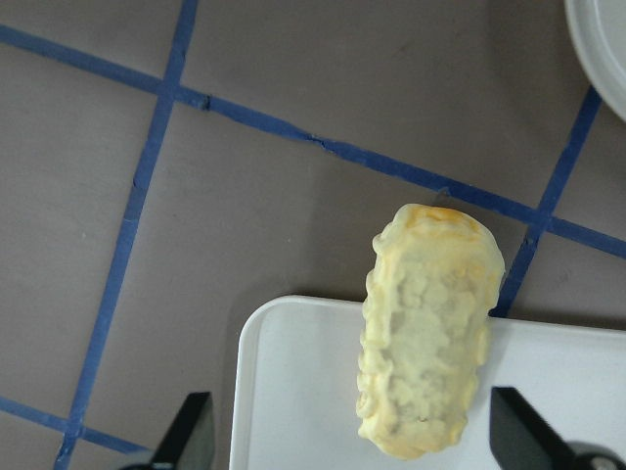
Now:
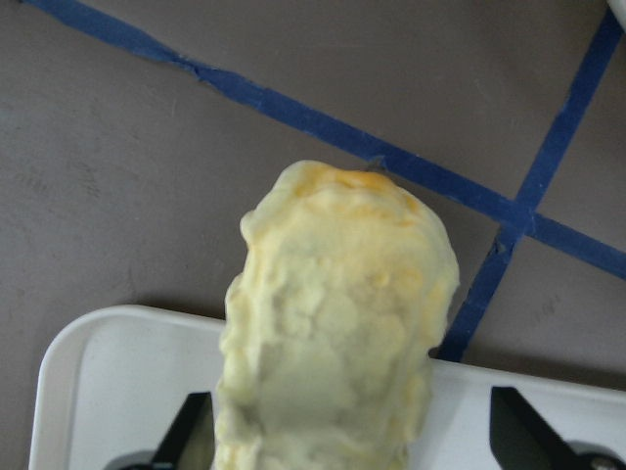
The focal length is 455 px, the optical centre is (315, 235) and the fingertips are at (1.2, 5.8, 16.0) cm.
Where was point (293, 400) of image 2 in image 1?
[410, 344]
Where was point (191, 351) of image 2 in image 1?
[328, 321]
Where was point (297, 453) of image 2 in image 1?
[414, 375]
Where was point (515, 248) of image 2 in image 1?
[539, 240]
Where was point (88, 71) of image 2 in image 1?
[254, 150]
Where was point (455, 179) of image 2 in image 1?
[496, 198]
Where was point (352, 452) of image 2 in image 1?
[447, 372]
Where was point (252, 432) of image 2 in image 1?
[387, 364]
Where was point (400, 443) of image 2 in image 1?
[474, 366]
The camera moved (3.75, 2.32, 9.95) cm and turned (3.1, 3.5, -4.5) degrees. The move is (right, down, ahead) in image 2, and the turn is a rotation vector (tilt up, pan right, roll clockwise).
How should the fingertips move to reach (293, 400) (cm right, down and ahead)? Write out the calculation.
In image 1: (410, 344)
Lens distortion: small
Without the rotation = (410, 344) rotated by (-3.1, -3.5, 4.5) degrees = (373, 375)
Parallax in x = 373 - 293 = 80 px
Pixels from centre = 373 - 315 = 58 px
Depth = (focal length * move right - pixels from centre * move ahead) / parallax = (455 * 3.75 - 58 * 9.95) / 80 = (1706.25 - 577.1) / 80 = 1129.15 / 80 = 14.1 cm
Right of the camera = (x - centre x) * depth / focal length = (293 - 315) * 14.1 / 455 = -0.7 cm
Down from the camera = (y - centre y) * depth / focal length = (400 - 235) * 14.1 / 455 = 5.1 cm
From the fingertips = (right, down, depth) - fingertips = (-0.7, 5.1, 14.1) - (1.2, 5.8, 16.0) = (-1.9, -0.7, -1.9) cm
Between the fingers? yes
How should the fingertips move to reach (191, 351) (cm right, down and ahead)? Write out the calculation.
In image 1: (328, 321)
Lens distortion: small
Without the rotation = (328, 321) rotated by (-3.1, -3.5, 4.5) degrees = (292, 346)
Parallax in x = 292 - 191 = 101 px
Pixels from centre = 292 - 315 = -23 px
Depth = (focal length * move right - pixels from centre * move ahead) / parallax = (455 * 3.75 - (-23) * 9.95) / 101 = (1706.25 - (-228.85)) / 101 = 1935.1 / 101 = 19.2 cm
Right of the camera = (x - centre x) * depth / focal length = (191 - 315) * 19.2 / 455 = -5.2 cm
Down from the camera = (y - centre y) * depth / focal length = (351 - 235) * 19.2 / 455 = 4.9 cm
From the fingertips = (right, down, depth) - fingertips = (-5.2, 4.9, 19.2) - (1.2, 5.8, 16.0) = (-6.4, -0.9, 3.2) cm
Between the fingers? no
